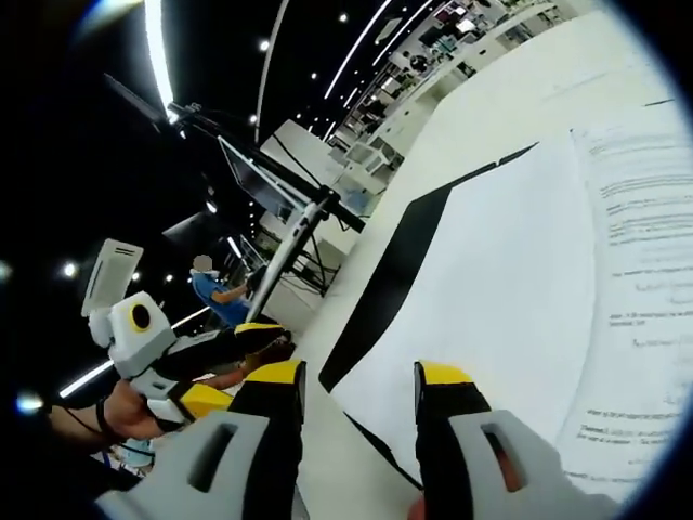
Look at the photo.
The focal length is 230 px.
Give me the direct distance from the point at x=469, y=127 to the point at x=216, y=404.
a) 0.526 meters
b) 0.849 meters
a
Tell me how far it is between the point at x=519, y=115 and the point at x=495, y=301.
a) 0.182 meters
b) 0.292 meters
b
What's the camera's distance to the point at x=491, y=315?
a) 0.131 meters
b) 0.063 meters
a
